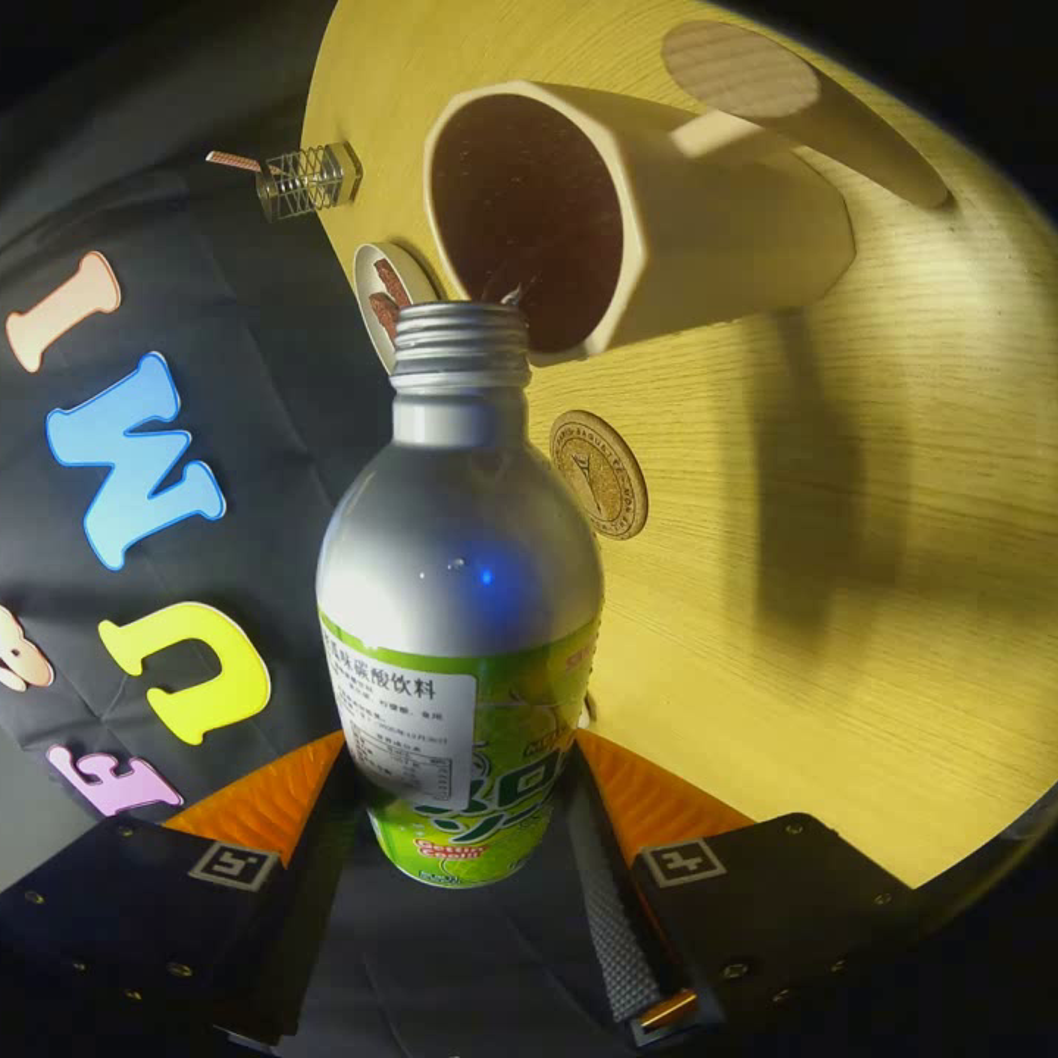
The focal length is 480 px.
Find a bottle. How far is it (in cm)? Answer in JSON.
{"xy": [457, 560], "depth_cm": 8.2}
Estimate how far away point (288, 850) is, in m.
0.079
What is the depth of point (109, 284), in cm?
51.6
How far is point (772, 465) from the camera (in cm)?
21.8
